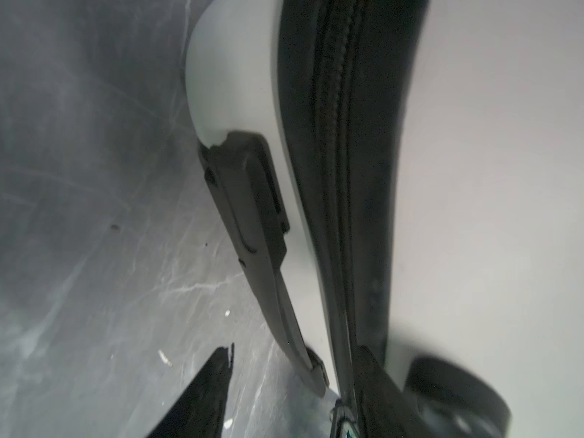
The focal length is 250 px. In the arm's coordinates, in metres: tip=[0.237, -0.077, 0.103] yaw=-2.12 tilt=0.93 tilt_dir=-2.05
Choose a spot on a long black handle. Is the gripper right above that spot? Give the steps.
Long black handle: pixel (253, 212)
Spot straight below the gripper: (161, 271)
Offset right in the image ~ 0.011 m
Offset up in the image ~ 0.048 m
Image right, in the arm's axes = (cos(yaw), sin(yaw)) = (cos(-2.12), sin(-2.12)) = (-0.522, -0.853)
Image up, in the arm's axes = (-sin(yaw), cos(yaw)) = (0.853, -0.522)
Move = offset right * image right + offset up * image up = 0.011 * (-0.522, -0.853) + 0.048 * (0.853, -0.522) = (0.035, -0.034) m
Target = tip + move = (0.237, -0.077) + (0.035, -0.034) = (0.272, -0.111) m
Length of the move = sqrt(0.035**2 + (-0.034)**2) = 0.049 m
Lined up (within 0.02 m)? 0.049 >= 0.02, so no
